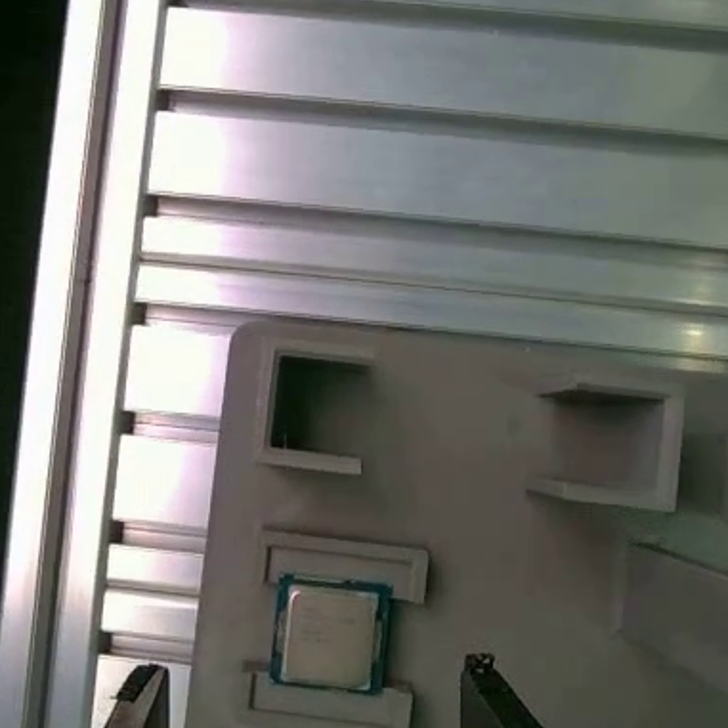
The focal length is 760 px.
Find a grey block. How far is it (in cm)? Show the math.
Pixel: (329, 558)
Edges: (263, 556), (426, 577)
Apparent span = √((426 - 263)² + (577 - 556)²) = 164 px
Real span ≈ 5.5 cm
Distance = focal length · real span / apparent span = 760 · 5.5 / 164 = 25.5 cm
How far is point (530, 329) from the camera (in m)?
0.27
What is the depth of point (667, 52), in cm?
27.2
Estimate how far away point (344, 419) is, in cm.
26.5
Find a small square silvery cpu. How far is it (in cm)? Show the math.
Pixel: (333, 621)
Edges: (276, 629), (387, 640)
Apparent span = √((387 - 276)² + (640 - 629)²) = 112 px
Real span ≈ 3.7 cm
Distance = focal length · real span / apparent span = 760 · 3.7 / 112 = 25.1 cm
